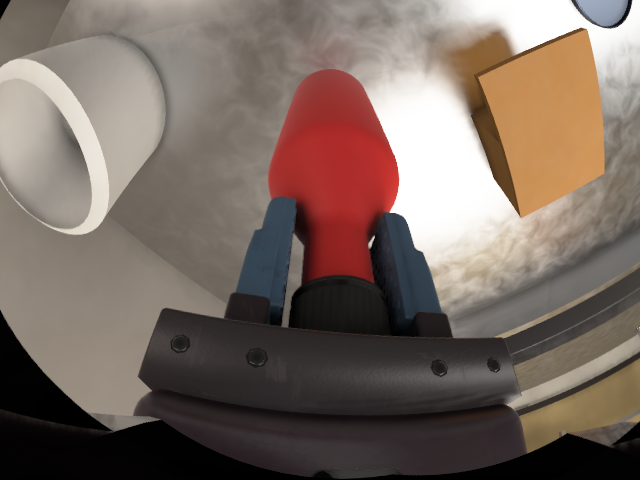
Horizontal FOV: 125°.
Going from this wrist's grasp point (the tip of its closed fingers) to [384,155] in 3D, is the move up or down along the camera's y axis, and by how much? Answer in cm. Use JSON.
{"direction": "up", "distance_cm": 3.8}

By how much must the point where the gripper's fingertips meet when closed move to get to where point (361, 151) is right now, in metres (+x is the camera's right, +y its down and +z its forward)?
(0.012, -0.037, -0.009)

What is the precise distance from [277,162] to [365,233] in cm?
5.5

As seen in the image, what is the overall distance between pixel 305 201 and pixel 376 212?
0.099 ft

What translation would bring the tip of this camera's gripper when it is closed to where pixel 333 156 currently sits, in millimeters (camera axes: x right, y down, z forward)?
(0, -34, -12)

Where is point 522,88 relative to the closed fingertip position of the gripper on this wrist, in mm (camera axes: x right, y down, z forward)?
(229, -174, 120)

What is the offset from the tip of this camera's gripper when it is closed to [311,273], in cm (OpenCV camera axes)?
(-0.8, 1.2, -3.5)

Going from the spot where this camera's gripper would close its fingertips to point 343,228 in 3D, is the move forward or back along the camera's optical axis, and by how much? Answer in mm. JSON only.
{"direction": "back", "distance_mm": 24}

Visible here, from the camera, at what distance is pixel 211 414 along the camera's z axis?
0.048m

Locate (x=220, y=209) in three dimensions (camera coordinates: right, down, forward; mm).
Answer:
(-191, -58, 539)

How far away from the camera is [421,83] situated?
363 millimetres

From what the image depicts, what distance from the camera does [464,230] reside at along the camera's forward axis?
0.553 metres

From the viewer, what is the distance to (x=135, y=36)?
305 mm

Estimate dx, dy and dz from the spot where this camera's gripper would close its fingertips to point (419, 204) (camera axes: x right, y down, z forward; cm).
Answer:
(17.7, -6.4, 38.3)

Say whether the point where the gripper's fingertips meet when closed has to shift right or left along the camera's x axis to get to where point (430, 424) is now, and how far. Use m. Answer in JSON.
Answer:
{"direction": "right", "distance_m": 0.018}

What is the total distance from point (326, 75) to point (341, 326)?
0.665 feet

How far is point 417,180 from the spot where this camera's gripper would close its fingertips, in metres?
0.397

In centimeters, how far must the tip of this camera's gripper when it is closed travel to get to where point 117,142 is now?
31.3

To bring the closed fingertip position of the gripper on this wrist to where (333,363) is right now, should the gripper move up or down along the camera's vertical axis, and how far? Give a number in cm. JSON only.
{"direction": "down", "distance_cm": 2.8}

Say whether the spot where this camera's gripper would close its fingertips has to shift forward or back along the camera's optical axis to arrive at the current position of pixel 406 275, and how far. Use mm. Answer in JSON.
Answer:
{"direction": "back", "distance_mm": 37}
